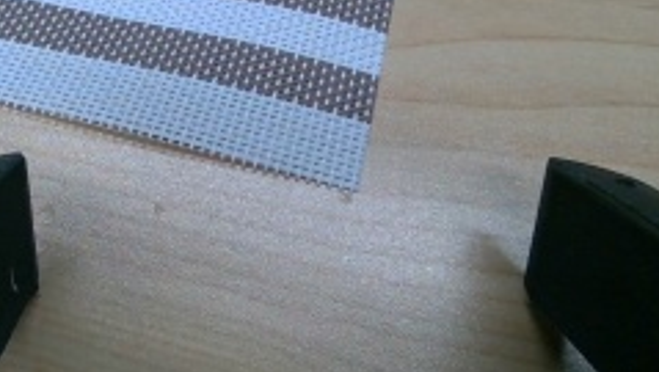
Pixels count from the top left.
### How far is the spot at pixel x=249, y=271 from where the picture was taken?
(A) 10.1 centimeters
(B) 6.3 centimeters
A

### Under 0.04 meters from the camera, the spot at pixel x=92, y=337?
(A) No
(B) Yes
A

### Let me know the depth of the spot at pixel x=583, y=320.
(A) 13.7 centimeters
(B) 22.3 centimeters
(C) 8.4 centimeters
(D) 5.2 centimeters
C

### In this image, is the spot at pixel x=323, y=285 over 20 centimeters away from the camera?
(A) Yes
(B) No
B

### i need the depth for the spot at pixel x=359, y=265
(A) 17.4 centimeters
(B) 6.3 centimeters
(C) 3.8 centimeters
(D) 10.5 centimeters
D

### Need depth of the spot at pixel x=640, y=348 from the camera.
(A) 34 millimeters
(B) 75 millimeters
B

